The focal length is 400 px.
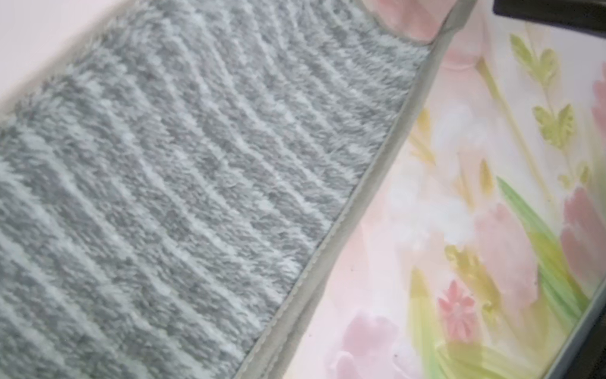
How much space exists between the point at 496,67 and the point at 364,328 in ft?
0.616

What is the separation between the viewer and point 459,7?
0.284 metres

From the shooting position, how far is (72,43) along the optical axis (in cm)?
12.9

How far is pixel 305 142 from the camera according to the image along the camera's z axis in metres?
0.179

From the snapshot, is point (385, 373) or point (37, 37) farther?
point (385, 373)

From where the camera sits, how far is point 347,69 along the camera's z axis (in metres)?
0.207

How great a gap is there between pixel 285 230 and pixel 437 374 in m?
0.106

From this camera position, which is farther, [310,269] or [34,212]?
[310,269]

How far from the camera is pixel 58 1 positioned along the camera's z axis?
0.130 metres

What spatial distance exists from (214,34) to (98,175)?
0.244 ft

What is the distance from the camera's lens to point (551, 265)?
0.917 feet

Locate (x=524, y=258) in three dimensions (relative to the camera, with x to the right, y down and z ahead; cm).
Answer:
(12.0, 3.9, 26.4)

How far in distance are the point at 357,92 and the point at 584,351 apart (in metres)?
0.200

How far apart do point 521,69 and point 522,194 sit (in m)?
0.082

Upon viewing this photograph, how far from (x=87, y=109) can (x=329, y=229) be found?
4.06 inches

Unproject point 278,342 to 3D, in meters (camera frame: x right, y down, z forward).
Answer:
(-0.009, 0.053, 0.145)

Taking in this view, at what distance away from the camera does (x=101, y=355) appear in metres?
0.103

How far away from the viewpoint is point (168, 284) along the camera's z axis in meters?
0.123

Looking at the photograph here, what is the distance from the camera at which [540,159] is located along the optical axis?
0.981 feet

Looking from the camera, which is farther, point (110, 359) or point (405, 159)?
point (405, 159)

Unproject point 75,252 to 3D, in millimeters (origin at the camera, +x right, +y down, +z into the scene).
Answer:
(-69, 17, 109)

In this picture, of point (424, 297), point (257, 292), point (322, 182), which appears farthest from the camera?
point (424, 297)

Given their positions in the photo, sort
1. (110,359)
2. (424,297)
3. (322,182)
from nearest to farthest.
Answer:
(110,359), (322,182), (424,297)
